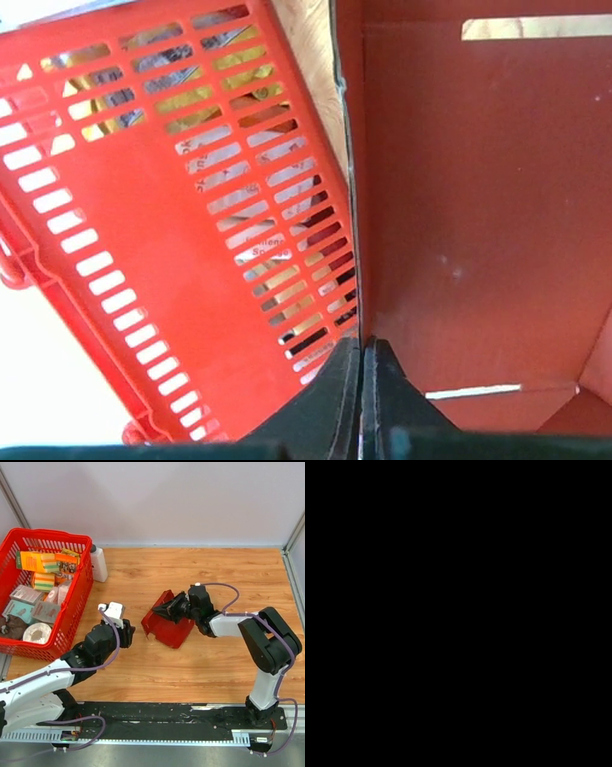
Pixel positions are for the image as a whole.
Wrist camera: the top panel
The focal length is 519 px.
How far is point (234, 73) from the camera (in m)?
0.374
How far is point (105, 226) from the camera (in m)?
0.355
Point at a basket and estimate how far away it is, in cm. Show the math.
Position in the image: (157, 205)
Edges: (3, 272), (298, 72)
Size in the image = √((298 − 3)² + (272 − 72)²) = 356 px
Actual size ≈ 24.7 cm
Depth = focal length × actual size ÷ size in the image = 519 × 24.7 ÷ 356 = 36.0 cm
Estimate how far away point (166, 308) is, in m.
0.386
